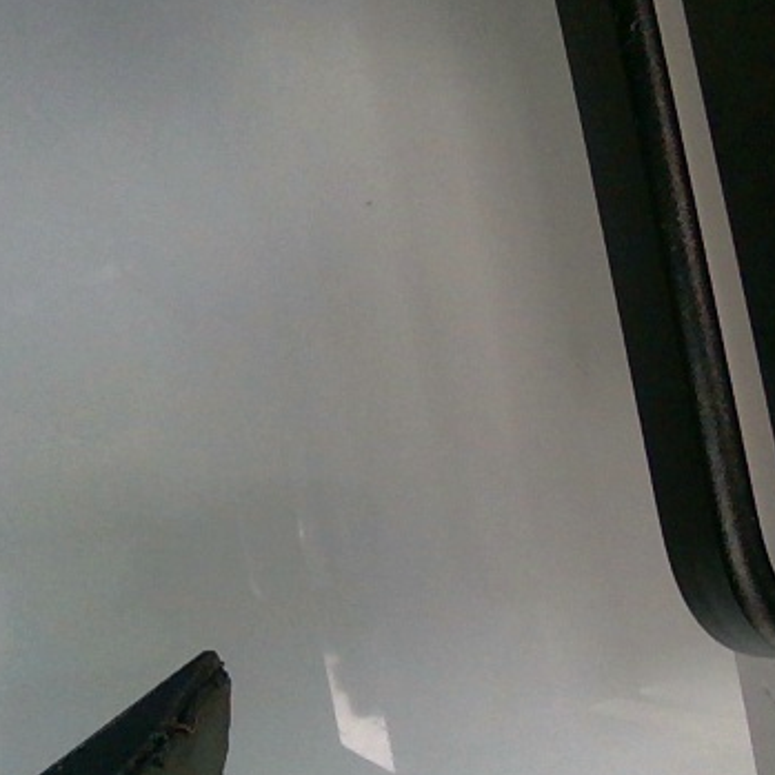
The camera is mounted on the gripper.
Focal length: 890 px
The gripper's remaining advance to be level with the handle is 1.2 cm.
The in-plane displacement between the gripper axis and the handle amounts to 1.8 cm to the right and 0.5 cm up.
